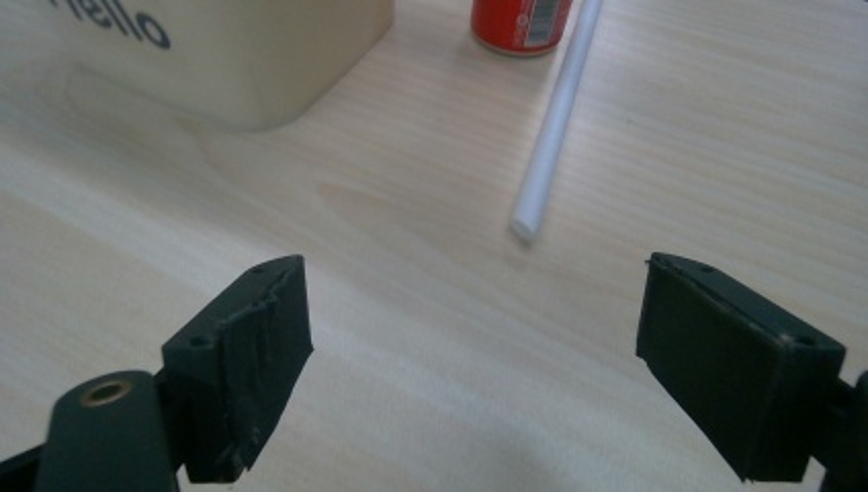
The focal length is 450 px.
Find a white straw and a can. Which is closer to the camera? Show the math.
White straw: at (529, 210), depth: about 19.4 cm
Can: at (516, 25), depth: about 24.2 cm
Comparison: 19.4 < 24.2
Closer: white straw
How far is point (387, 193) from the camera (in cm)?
19.9
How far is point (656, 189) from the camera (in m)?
0.210
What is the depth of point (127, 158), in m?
0.202
